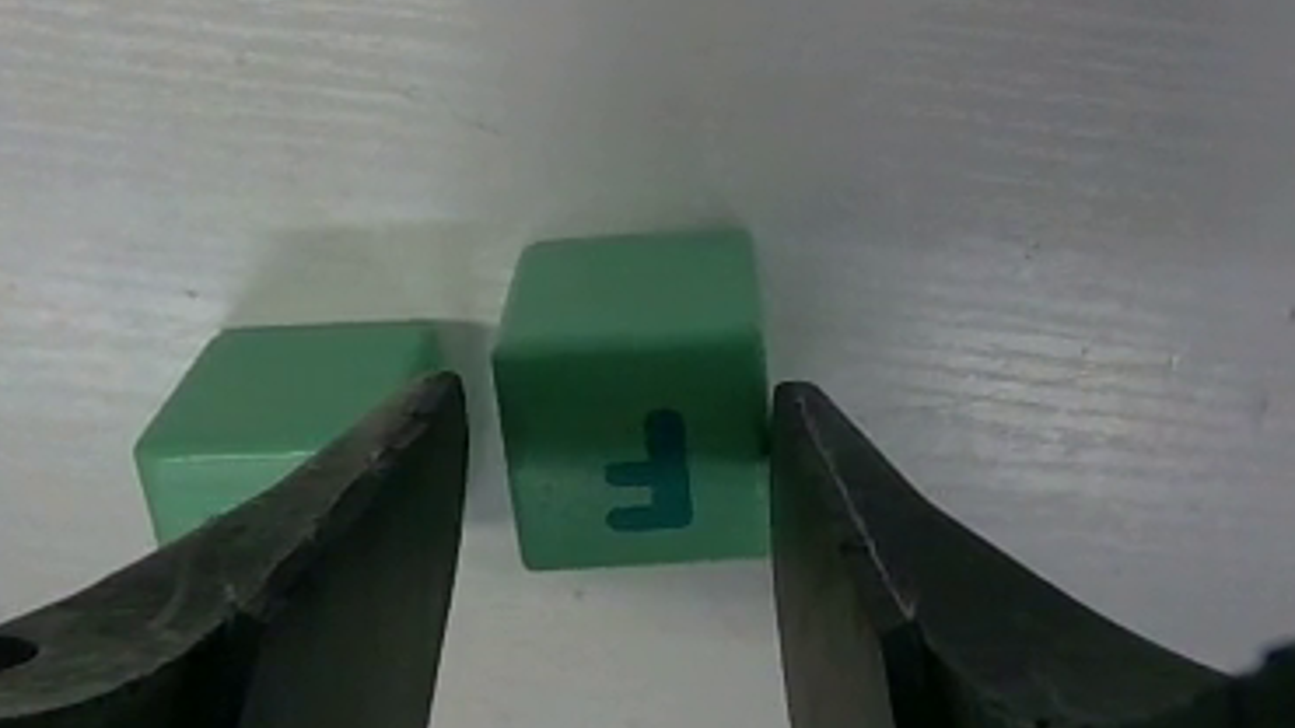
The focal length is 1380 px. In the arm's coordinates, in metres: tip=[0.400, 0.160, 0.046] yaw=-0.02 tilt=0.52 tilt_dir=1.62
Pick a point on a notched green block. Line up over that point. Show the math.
Notched green block: pixel (628, 351)
Where the gripper would land: (612, 403)
Gap right in the image ≈ 0.002 m
Gap up in the image ≈ 0.005 m
Image right, in the arm's axes = (cos(yaw), sin(yaw)) = (cos(-0.02), sin(-0.02)) = (1.000, -0.020)
Image up, in the arm's axes = (-sin(yaw), cos(yaw)) = (0.020, 1.000)
Move = gap right · image right + gap up · image up = 0.002 · (1.000, -0.020) + 0.005 · (0.020, 1.000) = (0.002, 0.005) m
Goal = tip + move = (0.400, 0.160) + (0.002, 0.005) = (0.402, 0.165) m
Length of the move = √(0.002² + 0.005²) = 0.005 m
Lined up before moving (within 0.02 m)? 0.005 < 0.02, so yes
